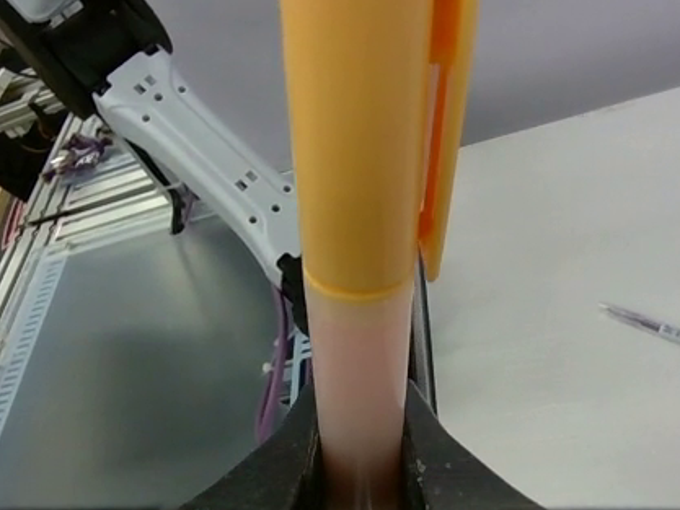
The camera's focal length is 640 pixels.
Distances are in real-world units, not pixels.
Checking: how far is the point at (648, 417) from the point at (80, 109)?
18.7 in.
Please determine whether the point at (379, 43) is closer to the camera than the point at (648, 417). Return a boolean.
True
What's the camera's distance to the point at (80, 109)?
19.3 in.
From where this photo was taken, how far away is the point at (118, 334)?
28.4 in.
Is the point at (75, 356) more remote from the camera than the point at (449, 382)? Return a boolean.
True
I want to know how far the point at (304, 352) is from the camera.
23.9 in.
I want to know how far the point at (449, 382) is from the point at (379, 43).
19.0 in.
